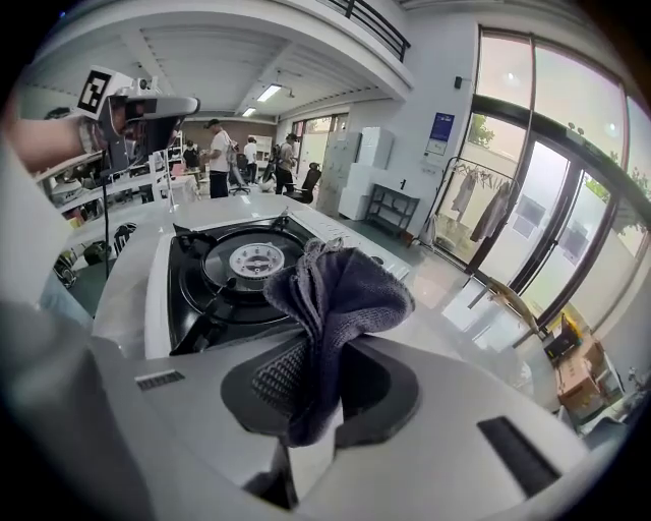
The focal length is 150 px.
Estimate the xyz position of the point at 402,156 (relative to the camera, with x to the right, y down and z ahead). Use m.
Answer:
(1.262, -1.666, 2.147)

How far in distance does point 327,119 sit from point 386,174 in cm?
278.0

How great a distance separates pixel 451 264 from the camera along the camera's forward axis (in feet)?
6.88

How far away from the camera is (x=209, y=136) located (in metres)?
3.91

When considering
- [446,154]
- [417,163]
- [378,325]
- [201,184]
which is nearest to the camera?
[378,325]

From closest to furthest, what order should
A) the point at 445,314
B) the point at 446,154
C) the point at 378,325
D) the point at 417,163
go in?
the point at 378,325, the point at 445,314, the point at 446,154, the point at 417,163

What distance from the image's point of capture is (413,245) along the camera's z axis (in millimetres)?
2364

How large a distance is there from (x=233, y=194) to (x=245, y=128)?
9.909ft

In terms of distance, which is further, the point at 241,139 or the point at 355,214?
the point at 241,139

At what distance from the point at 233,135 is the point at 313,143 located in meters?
3.19

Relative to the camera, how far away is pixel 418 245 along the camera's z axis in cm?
239.7

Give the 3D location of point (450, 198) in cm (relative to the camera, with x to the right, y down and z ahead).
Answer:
(192.7, -89.5, 194.0)

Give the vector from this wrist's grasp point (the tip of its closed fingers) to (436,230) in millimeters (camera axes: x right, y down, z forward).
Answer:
(1695, -449, 1941)

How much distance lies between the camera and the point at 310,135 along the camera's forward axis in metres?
4.00

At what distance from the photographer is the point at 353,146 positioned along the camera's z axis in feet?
7.86

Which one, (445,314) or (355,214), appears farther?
(355,214)

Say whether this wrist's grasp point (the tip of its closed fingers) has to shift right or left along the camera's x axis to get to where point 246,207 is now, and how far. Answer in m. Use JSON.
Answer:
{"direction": "left", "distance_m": 0.295}

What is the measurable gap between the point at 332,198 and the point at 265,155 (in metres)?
4.02

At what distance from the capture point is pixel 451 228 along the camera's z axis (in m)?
2.06

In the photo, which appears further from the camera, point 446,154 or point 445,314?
point 446,154

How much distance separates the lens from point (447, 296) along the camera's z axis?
1.47 meters

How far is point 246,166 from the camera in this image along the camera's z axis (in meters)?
4.15

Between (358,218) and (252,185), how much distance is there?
3.93m

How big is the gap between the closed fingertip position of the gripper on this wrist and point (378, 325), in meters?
0.05

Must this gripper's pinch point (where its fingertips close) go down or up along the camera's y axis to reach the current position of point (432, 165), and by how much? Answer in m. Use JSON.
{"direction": "up", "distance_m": 1.409}

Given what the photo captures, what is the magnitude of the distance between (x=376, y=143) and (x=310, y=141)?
2.89m

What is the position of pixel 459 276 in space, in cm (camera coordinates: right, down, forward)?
(194.8, 29.2, 184.1)
